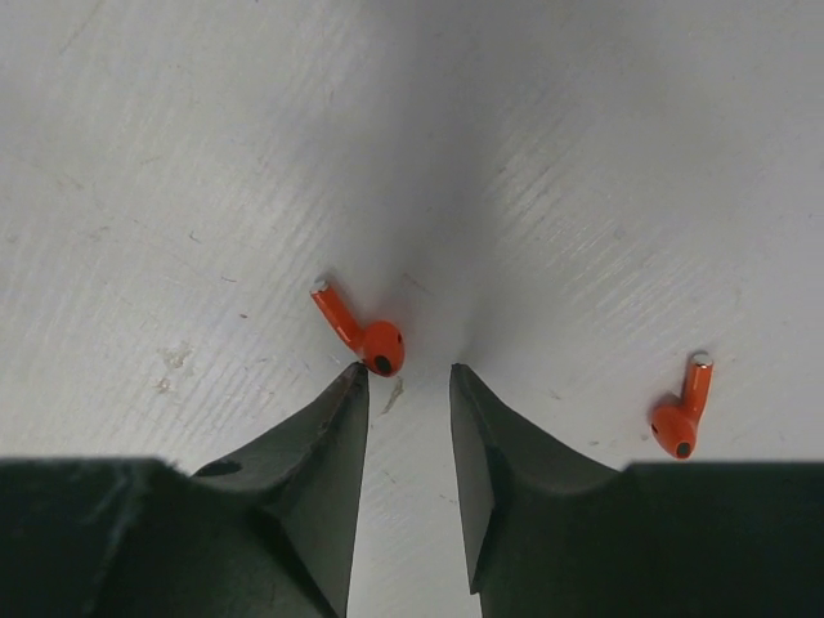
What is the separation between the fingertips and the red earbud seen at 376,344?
1.4 centimeters
